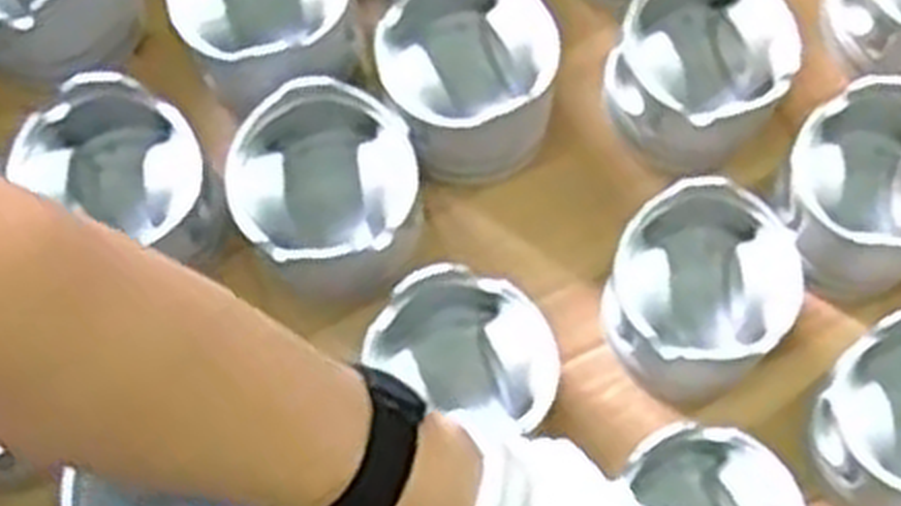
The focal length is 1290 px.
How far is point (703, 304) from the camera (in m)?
0.637
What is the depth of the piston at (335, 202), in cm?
67.7
